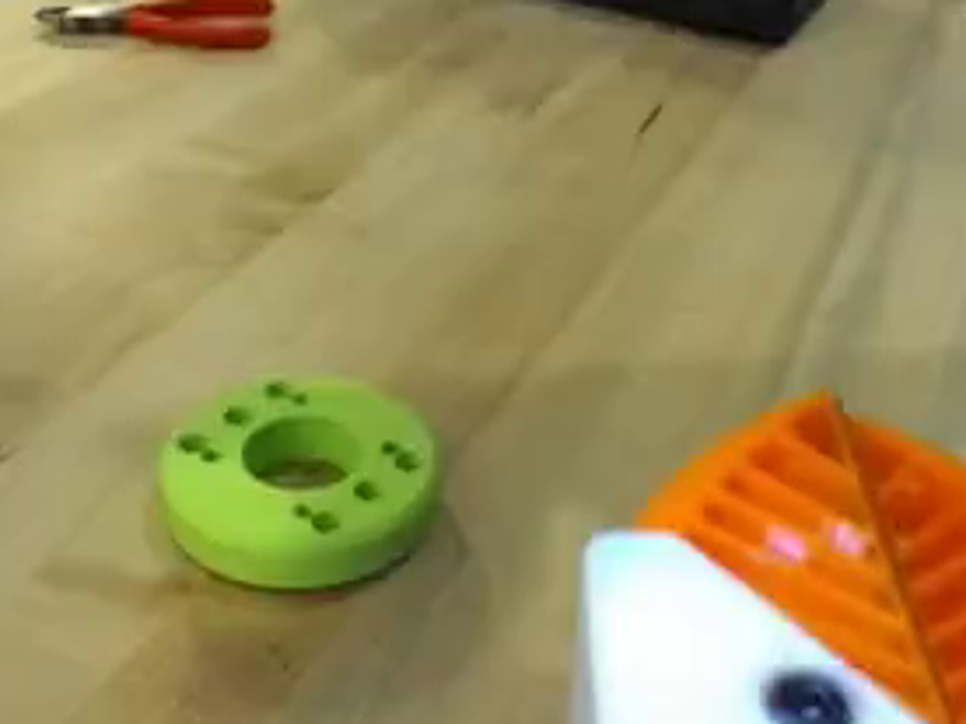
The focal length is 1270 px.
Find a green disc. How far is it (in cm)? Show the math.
Position in the image: (306, 456)
Edge pixels: (162, 484), (439, 484)
Apparent span = 439 - 162 = 277 px
Real span ≈ 8.5 cm
Depth = focal length · real span / apparent span = 1270 · 8.5 / 277 = 39.0 cm
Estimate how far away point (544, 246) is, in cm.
57.3
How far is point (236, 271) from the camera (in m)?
0.534
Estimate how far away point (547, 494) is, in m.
0.434
